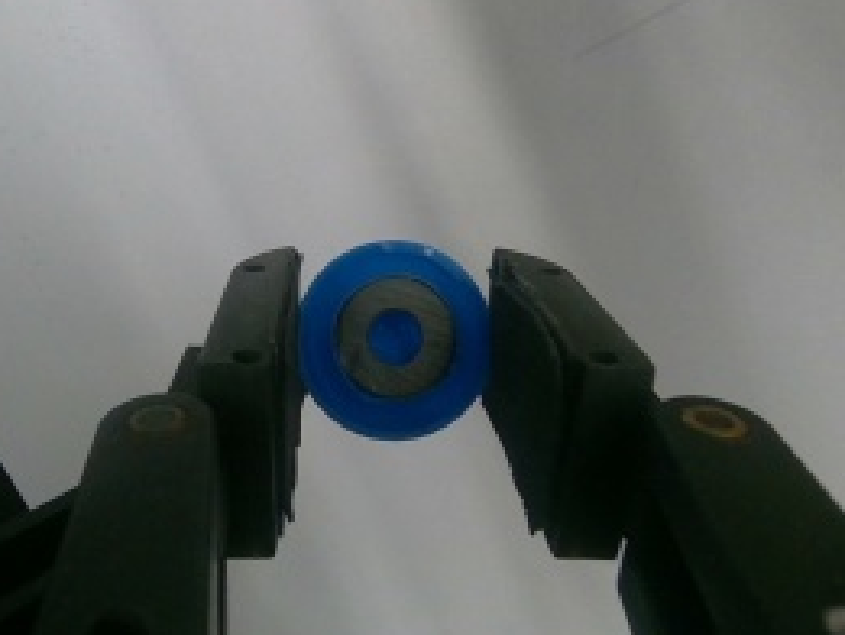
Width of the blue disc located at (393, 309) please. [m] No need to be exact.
The real width of the blue disc located at (393, 309) is roughly 0.02 m.

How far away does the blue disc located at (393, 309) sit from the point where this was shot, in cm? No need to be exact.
The distance between the lens and the blue disc located at (393, 309) is 9 cm.

